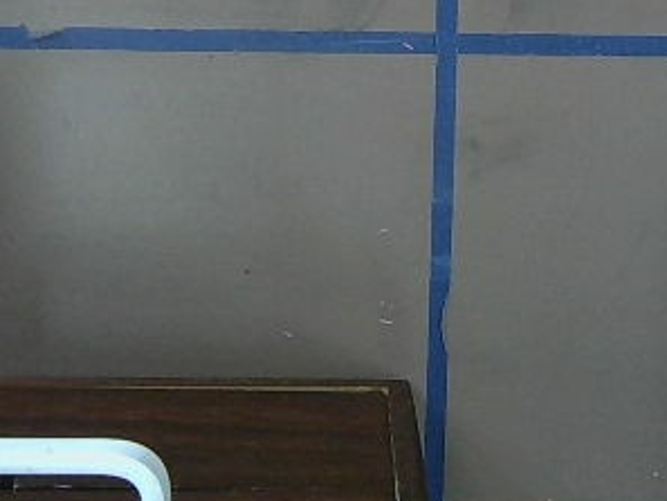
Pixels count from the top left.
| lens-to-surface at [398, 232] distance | 50 cm. |
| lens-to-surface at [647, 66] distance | 47 cm. |
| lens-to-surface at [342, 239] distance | 50 cm. |
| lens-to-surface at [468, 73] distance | 48 cm. |
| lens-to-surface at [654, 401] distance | 51 cm. |
